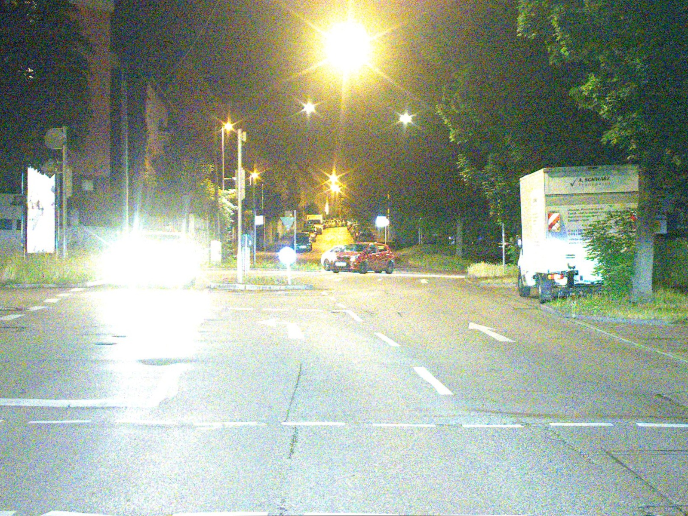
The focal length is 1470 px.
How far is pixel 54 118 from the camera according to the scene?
163 feet

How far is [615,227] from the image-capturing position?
29.5 m

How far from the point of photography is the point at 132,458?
10112 millimetres

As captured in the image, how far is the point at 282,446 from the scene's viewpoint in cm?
1078

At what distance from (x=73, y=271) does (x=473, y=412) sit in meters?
27.4

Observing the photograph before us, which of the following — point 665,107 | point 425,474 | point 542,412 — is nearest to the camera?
point 425,474

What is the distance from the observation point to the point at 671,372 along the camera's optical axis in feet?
56.0

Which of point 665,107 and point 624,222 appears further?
point 624,222

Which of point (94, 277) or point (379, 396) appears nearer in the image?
point (379, 396)

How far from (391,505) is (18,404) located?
5.65m

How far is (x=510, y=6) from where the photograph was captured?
47.2 meters

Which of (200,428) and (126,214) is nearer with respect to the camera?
(200,428)

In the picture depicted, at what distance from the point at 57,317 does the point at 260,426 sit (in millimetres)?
14282

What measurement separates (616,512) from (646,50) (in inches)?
946

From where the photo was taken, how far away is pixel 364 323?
25.8m

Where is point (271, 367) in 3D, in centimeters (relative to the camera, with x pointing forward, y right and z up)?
(1715, -84, -126)

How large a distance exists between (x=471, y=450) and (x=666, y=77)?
56.7 ft

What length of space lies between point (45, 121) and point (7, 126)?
4.17ft

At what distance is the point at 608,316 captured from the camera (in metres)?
26.6

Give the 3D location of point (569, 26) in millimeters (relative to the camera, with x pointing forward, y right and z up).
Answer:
(27624, 4234, 4313)

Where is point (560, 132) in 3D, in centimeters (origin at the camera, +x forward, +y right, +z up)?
(4840, 713, 410)

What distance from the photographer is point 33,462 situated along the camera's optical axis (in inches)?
395

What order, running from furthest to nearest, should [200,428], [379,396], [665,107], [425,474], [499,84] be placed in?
[499,84] > [665,107] > [379,396] > [200,428] > [425,474]
